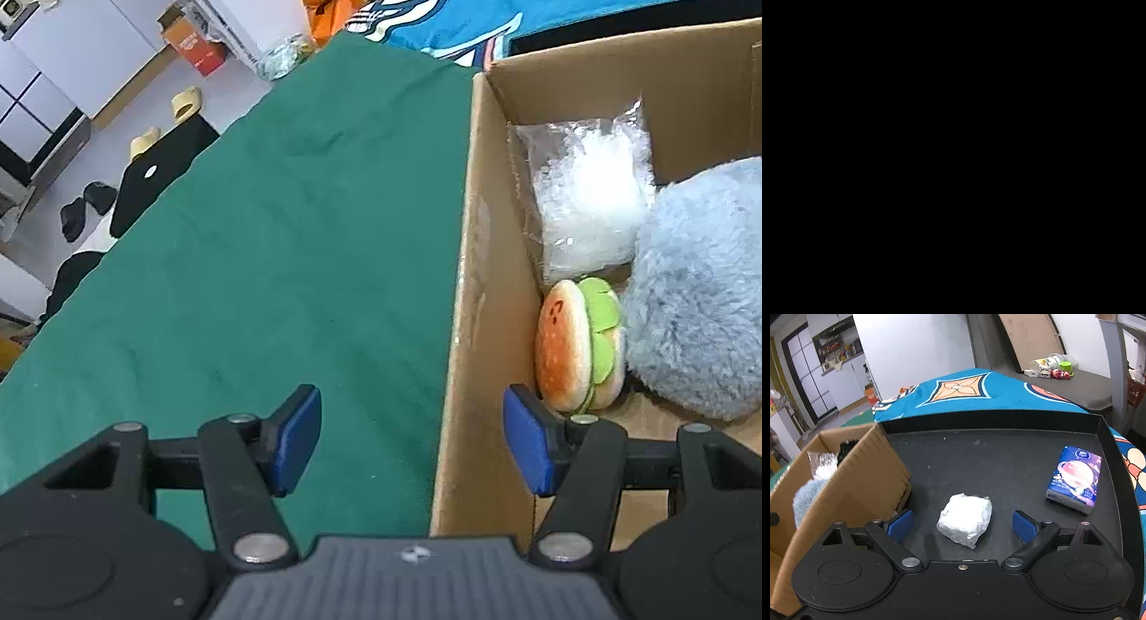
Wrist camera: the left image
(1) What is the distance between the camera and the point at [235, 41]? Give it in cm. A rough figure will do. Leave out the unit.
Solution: 145
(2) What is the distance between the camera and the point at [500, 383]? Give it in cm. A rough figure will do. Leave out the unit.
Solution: 17
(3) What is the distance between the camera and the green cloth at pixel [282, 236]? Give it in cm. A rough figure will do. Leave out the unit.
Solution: 39
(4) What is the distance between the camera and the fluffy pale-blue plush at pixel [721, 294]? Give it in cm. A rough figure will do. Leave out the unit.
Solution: 13
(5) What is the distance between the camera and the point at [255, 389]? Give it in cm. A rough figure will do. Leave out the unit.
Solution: 33
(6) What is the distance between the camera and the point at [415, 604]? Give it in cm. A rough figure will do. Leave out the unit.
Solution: 5
